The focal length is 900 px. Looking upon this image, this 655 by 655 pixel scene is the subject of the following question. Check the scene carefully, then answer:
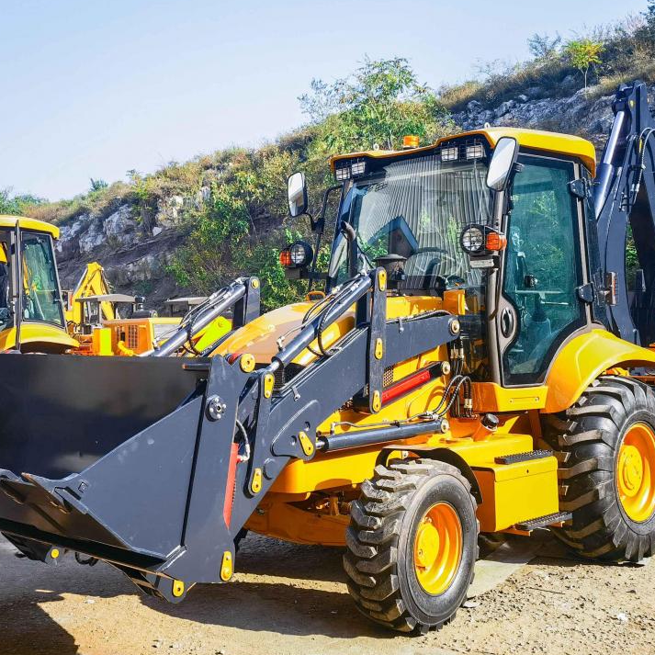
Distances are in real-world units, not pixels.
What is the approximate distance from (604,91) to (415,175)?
17.7 meters

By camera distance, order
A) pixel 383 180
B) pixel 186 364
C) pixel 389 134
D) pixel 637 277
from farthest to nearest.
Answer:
pixel 389 134 → pixel 637 277 → pixel 383 180 → pixel 186 364

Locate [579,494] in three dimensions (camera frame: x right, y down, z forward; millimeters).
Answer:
(1627, 1079, 5908)

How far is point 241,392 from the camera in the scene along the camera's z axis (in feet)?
14.0

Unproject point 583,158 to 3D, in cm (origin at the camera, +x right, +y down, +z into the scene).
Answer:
(186, -123, 655)

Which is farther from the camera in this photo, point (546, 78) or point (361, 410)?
point (546, 78)

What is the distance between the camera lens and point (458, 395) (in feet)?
19.0

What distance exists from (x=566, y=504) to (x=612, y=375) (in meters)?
1.15

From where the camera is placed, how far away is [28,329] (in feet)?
33.6

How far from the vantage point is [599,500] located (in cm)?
587

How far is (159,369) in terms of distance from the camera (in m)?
4.41

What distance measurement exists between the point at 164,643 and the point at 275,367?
5.22 feet

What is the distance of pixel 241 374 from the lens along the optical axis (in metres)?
4.22

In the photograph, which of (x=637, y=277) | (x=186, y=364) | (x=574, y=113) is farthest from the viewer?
(x=574, y=113)

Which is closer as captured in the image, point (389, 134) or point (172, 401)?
point (172, 401)

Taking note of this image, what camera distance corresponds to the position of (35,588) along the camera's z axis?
572cm

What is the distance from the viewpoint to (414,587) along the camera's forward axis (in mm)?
4645

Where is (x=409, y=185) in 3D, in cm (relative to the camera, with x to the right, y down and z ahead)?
(56, -98, 614)

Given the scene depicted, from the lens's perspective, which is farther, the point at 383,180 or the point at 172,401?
the point at 383,180

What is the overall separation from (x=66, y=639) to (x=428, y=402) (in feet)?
8.12

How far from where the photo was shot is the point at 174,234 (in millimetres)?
27529

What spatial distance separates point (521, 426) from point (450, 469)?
143cm

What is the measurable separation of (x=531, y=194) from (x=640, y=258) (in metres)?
2.32
